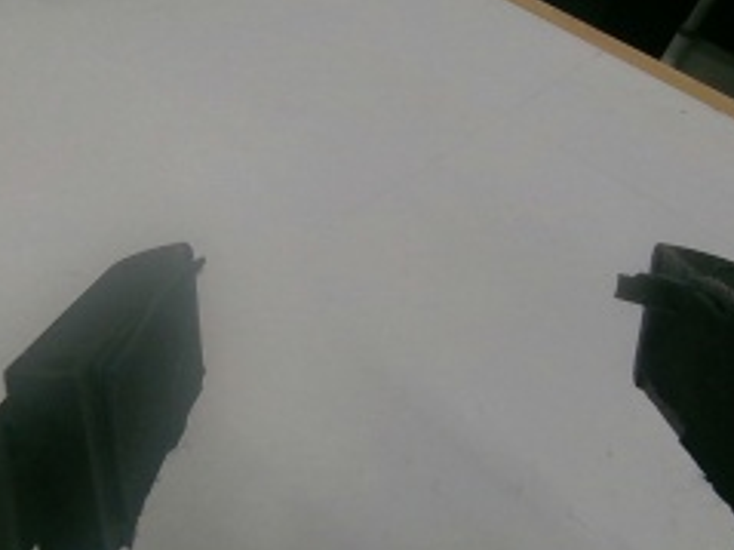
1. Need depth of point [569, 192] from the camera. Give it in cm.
29.6cm.
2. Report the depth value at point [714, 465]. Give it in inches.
3.4in.
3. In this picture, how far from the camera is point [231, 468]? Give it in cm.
16.2cm.
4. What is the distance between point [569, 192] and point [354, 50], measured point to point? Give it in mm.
130mm.
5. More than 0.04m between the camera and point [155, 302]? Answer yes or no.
Yes.
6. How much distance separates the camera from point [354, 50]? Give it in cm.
33.8cm.
